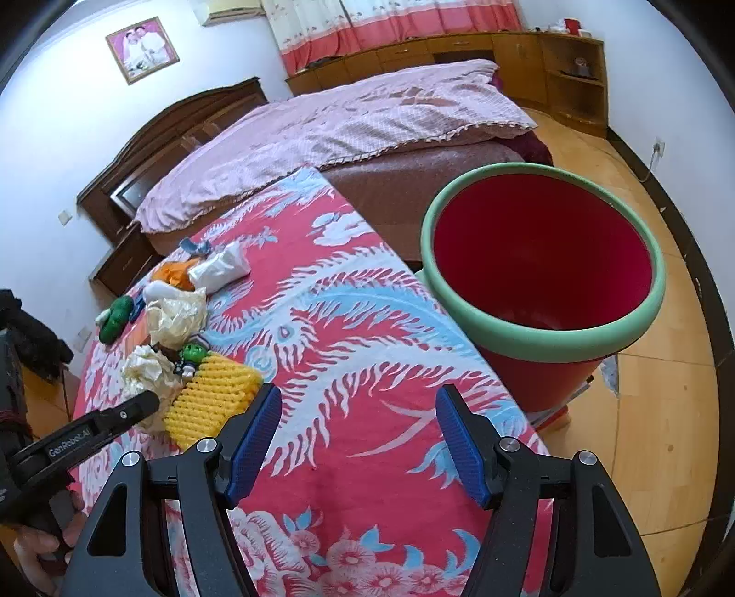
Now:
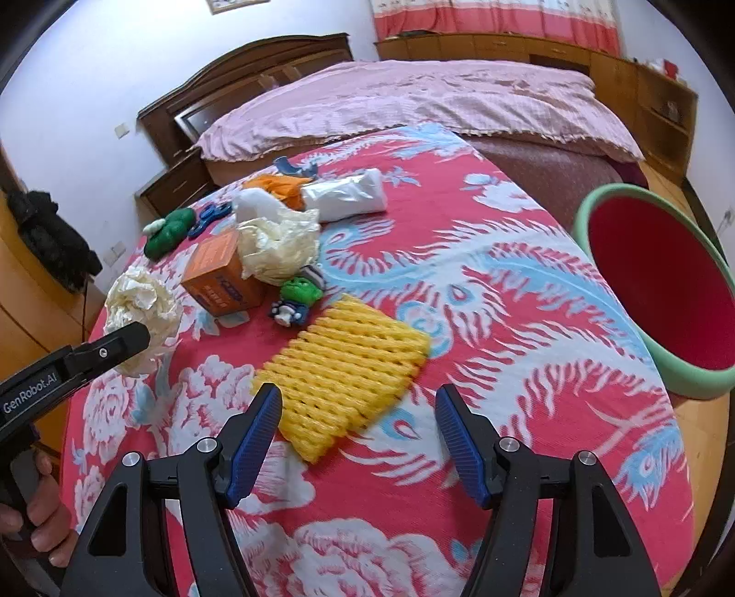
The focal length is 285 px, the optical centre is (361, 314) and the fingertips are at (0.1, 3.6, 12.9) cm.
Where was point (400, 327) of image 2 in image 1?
[239, 368]
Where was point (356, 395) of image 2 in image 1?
[214, 419]
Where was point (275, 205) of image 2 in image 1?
[171, 291]
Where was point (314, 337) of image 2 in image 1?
[194, 385]
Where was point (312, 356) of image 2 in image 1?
[192, 397]
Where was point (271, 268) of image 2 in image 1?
[168, 341]
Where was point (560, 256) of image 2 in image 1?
[373, 273]
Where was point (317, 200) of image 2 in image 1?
[198, 279]
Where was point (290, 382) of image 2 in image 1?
[181, 417]
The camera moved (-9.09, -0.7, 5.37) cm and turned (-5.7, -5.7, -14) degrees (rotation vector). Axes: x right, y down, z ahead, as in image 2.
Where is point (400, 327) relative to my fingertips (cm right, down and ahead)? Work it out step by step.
Same point in image 1: (239, 368)
Lens distortion: too large to triangulate
Estimated depth ≈ 14.2 cm
Right of the camera = (x - centre x) · depth / focal length = (400 - 361) · 14.2 / 285 = 1.9 cm
Down from the camera = (y - centre y) · depth / focal length = (327 - 314) · 14.2 / 285 = 0.6 cm
From the fingertips = (right, down, depth) - fingertips = (1.9, 0.6, 14.2) - (0.1, 3.6, 12.9) = (1.8, -3.0, 1.3) cm
Between the fingers? no
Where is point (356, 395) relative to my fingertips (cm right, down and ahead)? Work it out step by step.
Same point in image 1: (214, 419)
Lens distortion: too large to triangulate
Estimated depth ≈ 12.3 cm
Right of the camera = (x - centre x) · depth / focal length = (356 - 361) · 12.3 / 285 = -0.2 cm
Down from the camera = (y - centre y) · depth / focal length = (395 - 314) · 12.3 / 285 = 3.5 cm
From the fingertips = (right, down, depth) - fingertips = (-0.2, 3.5, 12.3) - (0.1, 3.6, 12.9) = (-0.3, -0.1, -0.6) cm
Between the fingers? yes
